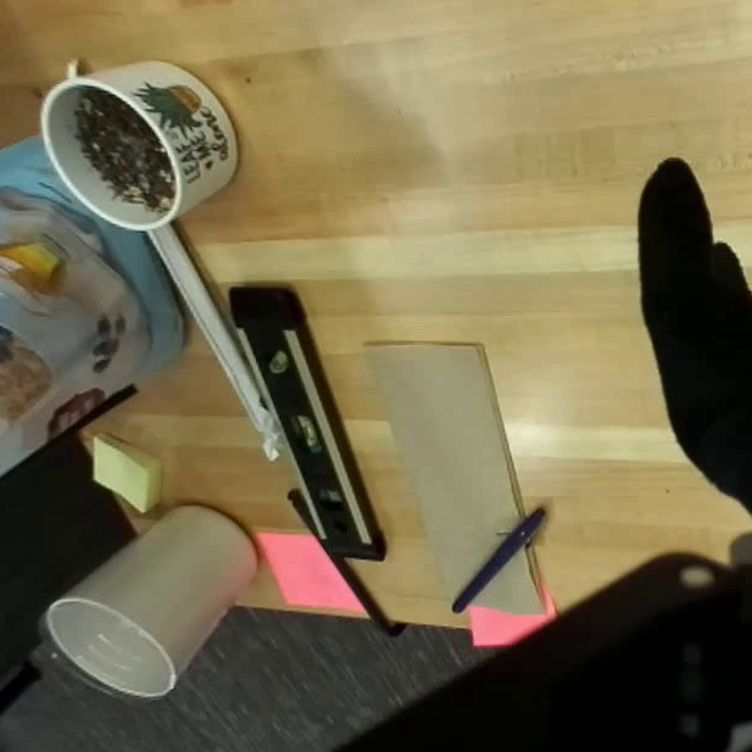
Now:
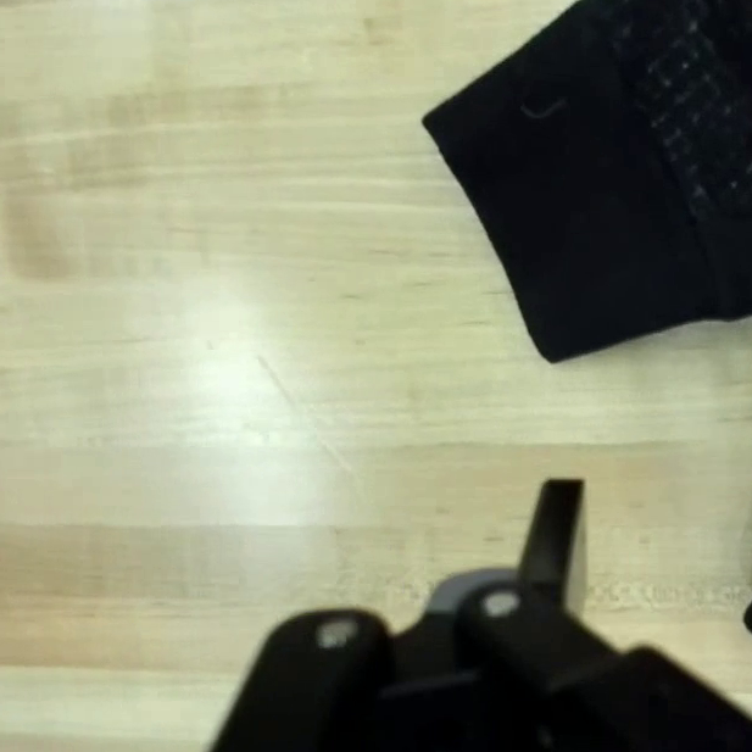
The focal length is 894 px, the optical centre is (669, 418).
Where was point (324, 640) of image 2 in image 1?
on the gripper
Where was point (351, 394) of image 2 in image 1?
[681, 27]
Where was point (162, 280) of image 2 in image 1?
out of view
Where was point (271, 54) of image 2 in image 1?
out of view
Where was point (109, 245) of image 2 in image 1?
out of view
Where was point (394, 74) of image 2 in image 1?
out of view
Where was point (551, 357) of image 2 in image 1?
out of view
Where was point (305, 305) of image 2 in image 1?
out of view
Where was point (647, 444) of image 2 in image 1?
out of view
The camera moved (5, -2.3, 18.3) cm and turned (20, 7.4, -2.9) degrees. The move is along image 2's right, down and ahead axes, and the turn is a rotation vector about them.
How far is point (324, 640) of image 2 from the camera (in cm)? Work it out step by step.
Match in image 1: it moves with the camera, so can't triangulate
Estimated depth ~ 10.3 cm
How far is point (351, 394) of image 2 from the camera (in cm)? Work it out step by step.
Match in image 1: (681, 27)
Lens distortion: small
Without the rotation = (681, 27) rotated by (-20, -7.4, 2.9) degrees = (578, 359)
Parallax in x = 578 - 351 = 227 px
Pixels from centre = 578 - 669 = -91 px
Depth = (focal length * move right - pixels from centre * move ahead) / parallax = (894 * 5 - (-91) * 18.3) / 227 = (4470 - (-1665.3)) / 227 = 6135.3 / 227 = 27.0 cm
